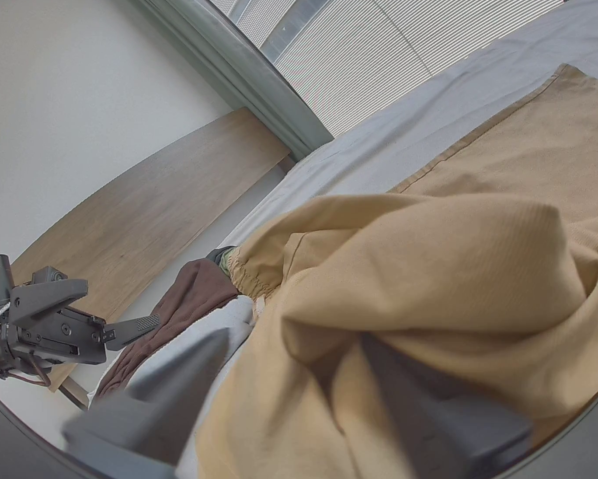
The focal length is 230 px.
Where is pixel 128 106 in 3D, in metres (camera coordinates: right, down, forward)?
(-0.809, -0.606, 0.788)

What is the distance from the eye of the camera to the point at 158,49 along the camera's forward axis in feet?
3.01

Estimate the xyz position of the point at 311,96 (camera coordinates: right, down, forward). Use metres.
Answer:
(0.071, -0.762, 1.071)

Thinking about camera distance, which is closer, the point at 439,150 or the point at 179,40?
the point at 439,150

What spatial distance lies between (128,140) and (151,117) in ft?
0.59

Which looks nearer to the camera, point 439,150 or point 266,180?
point 439,150

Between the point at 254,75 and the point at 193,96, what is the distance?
1.206ft

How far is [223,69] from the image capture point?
979mm

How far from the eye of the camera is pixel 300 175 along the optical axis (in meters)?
0.83

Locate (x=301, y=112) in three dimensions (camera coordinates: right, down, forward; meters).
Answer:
(0.015, -0.655, 1.061)

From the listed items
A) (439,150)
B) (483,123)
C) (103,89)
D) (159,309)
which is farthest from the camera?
(103,89)

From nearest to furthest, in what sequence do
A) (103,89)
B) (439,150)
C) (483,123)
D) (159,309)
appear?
(483,123)
(439,150)
(159,309)
(103,89)

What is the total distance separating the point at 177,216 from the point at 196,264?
51.7 centimetres

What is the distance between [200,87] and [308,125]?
67.6 cm

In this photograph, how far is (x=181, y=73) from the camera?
0.99m

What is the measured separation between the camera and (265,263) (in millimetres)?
190

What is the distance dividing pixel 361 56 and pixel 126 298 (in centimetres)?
138.5

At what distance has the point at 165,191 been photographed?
2.646ft

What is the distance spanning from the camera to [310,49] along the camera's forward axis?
0.91 m

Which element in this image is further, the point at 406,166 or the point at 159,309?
the point at 159,309

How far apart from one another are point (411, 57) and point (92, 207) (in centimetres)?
144.0

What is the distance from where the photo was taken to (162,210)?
0.79 m

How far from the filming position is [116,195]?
27.00 inches
